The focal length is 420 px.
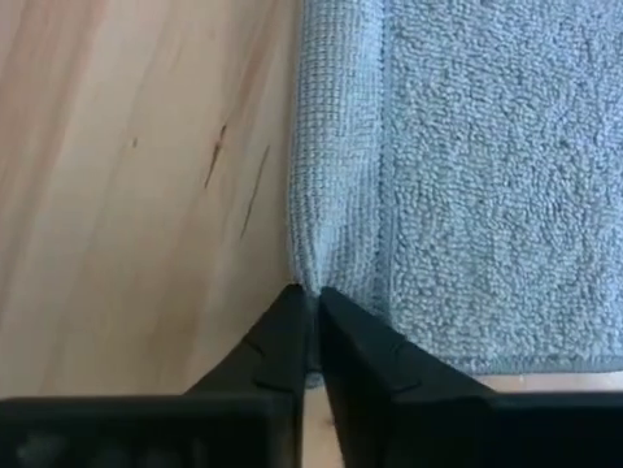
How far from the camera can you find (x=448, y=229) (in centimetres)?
12.4

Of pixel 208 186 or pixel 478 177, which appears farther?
pixel 478 177

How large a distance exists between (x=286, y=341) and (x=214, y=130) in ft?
0.19

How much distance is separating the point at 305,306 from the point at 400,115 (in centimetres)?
6.3

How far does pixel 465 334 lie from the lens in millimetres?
122

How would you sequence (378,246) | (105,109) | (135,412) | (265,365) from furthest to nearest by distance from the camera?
(378,246) → (105,109) → (265,365) → (135,412)

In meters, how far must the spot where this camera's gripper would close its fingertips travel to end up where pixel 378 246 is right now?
0.02

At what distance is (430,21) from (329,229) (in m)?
0.07

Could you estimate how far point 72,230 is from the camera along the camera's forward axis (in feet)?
0.30

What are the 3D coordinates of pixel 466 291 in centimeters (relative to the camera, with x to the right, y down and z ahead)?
(4.4, 1.7, 12.3)

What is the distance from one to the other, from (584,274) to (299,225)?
92 mm

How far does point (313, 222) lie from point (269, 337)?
0.04 m

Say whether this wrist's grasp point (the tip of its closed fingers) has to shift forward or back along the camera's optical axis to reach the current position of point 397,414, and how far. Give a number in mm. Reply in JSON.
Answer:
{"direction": "back", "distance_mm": 52}

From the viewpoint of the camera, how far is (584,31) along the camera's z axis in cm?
13.8

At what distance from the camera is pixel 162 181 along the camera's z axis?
98mm

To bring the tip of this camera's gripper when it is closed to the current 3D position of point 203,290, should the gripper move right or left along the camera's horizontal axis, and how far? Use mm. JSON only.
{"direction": "left", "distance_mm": 29}

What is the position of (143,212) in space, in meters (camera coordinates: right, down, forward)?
(-0.040, -0.005, 0.097)

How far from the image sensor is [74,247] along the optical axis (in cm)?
9.1

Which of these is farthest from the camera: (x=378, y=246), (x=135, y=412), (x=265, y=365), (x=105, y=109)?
(x=378, y=246)

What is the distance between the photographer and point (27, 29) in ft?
0.30

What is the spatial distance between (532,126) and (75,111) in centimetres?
12.8

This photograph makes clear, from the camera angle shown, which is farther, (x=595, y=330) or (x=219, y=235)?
(x=595, y=330)

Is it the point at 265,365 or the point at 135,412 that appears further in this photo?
the point at 265,365

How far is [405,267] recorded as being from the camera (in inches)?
4.66

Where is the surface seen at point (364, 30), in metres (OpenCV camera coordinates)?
(0.014, -0.056, 0.117)

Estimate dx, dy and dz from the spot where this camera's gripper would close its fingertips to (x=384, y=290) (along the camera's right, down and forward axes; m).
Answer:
(0.017, -0.004, 0.006)

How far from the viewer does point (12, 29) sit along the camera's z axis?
0.09 metres
